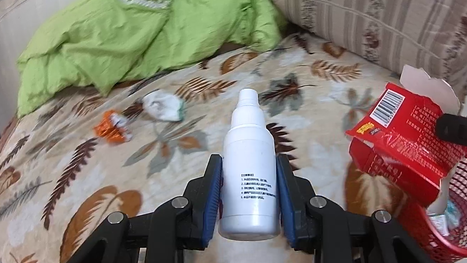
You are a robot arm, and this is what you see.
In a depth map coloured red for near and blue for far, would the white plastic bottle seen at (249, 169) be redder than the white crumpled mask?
Yes

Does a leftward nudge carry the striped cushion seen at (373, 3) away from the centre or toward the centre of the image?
Toward the centre

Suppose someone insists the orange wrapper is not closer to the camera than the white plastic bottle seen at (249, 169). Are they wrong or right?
Right

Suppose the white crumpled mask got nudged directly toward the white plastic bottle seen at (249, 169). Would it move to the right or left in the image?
Right

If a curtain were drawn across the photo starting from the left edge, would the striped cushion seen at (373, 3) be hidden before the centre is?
No

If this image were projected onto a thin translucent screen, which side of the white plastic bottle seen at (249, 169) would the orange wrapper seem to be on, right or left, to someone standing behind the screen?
Right

